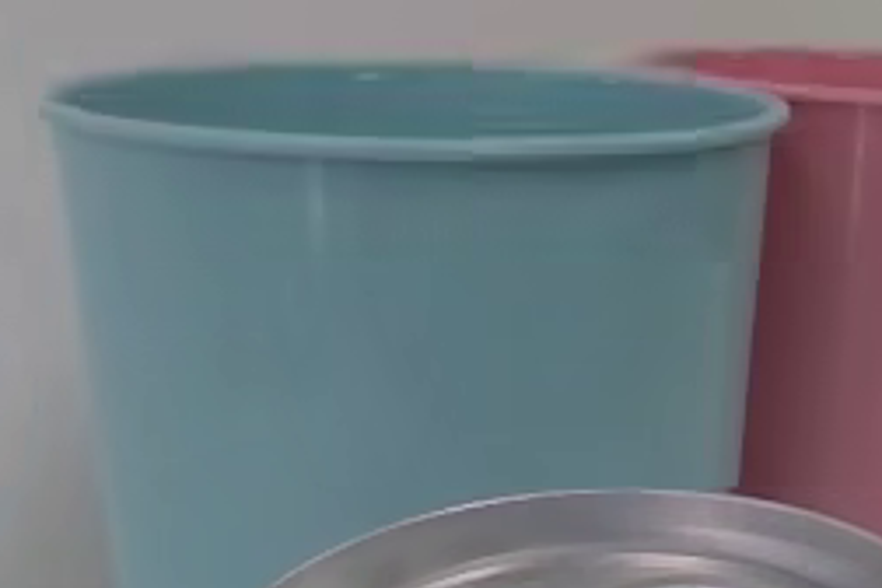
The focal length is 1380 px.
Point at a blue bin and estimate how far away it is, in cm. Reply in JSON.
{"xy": [274, 320], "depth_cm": 25.2}
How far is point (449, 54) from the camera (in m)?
0.471
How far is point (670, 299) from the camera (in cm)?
27.3
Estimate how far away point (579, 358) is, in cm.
26.6
